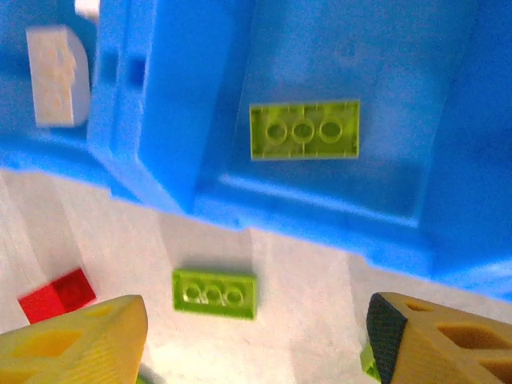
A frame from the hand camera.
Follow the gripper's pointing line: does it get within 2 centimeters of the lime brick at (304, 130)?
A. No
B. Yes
A.
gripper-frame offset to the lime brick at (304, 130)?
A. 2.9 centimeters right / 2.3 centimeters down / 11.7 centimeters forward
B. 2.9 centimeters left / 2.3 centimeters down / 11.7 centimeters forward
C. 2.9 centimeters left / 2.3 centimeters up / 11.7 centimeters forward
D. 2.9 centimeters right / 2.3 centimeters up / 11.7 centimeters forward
D.
